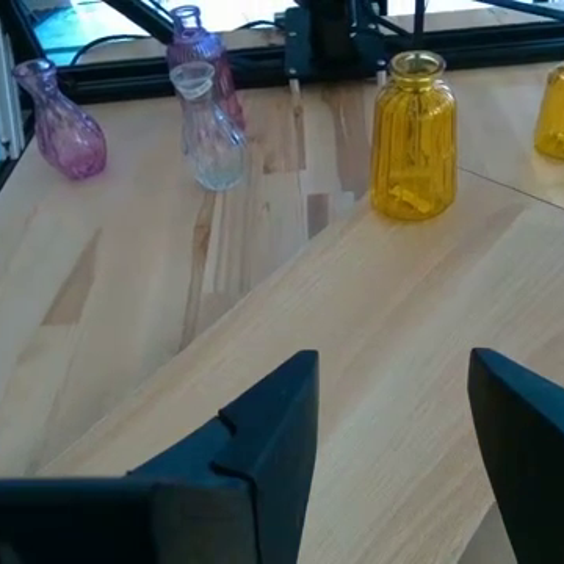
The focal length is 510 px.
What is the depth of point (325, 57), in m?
0.62
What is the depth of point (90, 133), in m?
0.50
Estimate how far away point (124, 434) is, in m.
0.28
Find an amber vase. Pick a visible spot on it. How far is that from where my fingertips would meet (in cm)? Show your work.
Where the fingertips would meet: pixel (399, 370), depth ~ 10.9 cm
Amber vase: pixel (414, 179), depth ~ 36.3 cm
Forward = object depth - fingertip depth = 36.3 - 10.9 = 25.4 cm
Right of the fingertips ~ 3.5 cm
Down from the fingertips ~ -9.2 cm
Distance = sqrt(forward**2 + right**2 + down**2) = sqrt(25.4**2 + 3.5**2 + (-9.2)**2) = 27.2 cm
